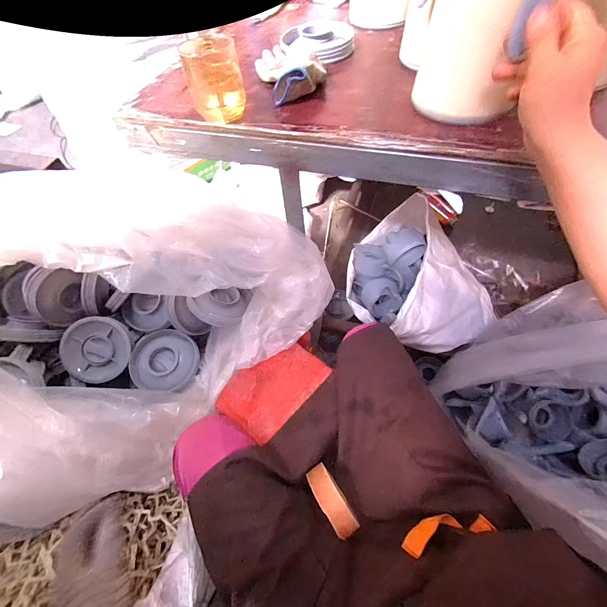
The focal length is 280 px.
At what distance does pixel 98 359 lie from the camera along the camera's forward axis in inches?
23.41

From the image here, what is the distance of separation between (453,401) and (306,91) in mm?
816

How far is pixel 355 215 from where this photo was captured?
1.249 meters

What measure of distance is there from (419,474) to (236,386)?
33.4 cm

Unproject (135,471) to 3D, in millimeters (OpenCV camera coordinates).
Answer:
(-275, 275, 458)

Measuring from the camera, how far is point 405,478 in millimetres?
410

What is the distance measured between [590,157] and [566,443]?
70.8cm

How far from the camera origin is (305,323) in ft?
1.875

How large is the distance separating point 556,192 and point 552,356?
416 mm

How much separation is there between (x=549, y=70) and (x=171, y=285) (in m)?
0.561

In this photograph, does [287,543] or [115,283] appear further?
[115,283]

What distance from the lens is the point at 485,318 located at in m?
0.751

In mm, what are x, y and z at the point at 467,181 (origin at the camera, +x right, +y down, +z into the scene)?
(231, -172, 392)

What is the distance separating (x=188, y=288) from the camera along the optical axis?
0.517 metres

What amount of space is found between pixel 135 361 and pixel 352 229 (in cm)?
99.9

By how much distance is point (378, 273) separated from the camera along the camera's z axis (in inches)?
29.86

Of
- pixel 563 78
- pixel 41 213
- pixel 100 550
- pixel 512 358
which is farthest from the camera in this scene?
pixel 512 358

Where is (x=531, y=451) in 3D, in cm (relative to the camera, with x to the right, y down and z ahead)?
(55.2, 35.8, 67.4)

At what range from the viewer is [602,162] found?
0.242 meters

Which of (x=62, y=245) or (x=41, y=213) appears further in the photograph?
(x=41, y=213)

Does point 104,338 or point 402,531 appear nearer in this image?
point 402,531

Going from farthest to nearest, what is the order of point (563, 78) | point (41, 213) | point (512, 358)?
point (512, 358) > point (41, 213) > point (563, 78)

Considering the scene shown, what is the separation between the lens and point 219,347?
57.7 cm
